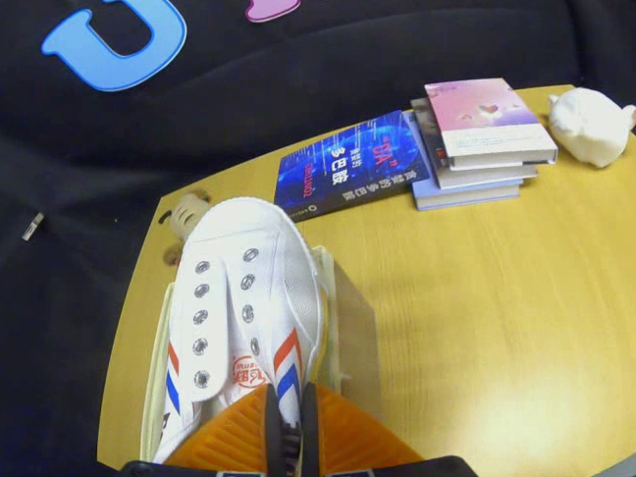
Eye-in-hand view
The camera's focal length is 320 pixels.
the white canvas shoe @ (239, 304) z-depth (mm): 146
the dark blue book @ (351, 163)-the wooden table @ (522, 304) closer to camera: wooden table
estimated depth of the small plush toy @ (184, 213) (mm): 613
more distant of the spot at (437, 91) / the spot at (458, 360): spot at (437, 91)
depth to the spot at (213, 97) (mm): 668
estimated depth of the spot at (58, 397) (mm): 610
